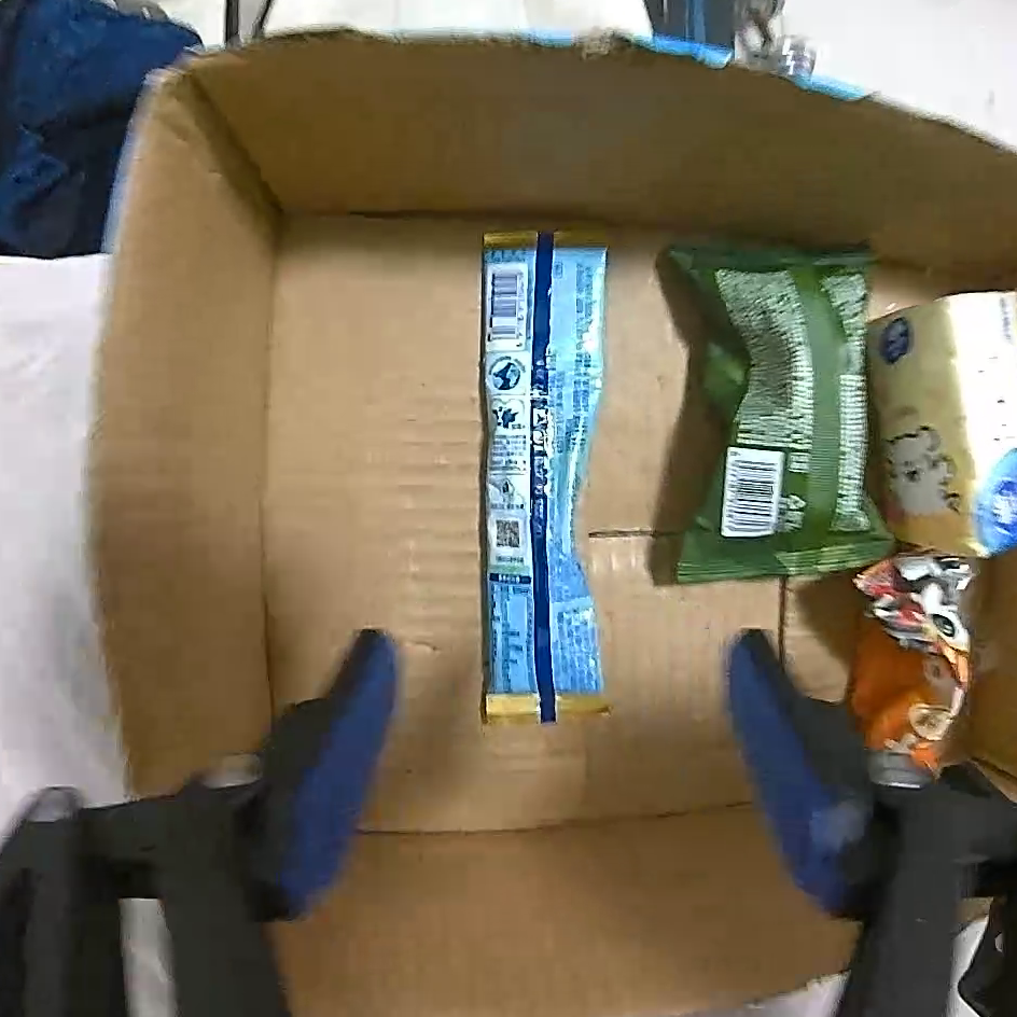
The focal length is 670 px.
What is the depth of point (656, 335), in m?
0.25
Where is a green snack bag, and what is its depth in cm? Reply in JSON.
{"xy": [783, 314], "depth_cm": 21.8}
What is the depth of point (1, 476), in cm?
20.6
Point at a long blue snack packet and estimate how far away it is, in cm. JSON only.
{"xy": [539, 279], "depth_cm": 23.1}
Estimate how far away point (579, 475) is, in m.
0.23
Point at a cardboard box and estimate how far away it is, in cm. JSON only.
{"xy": [287, 440], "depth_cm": 22.8}
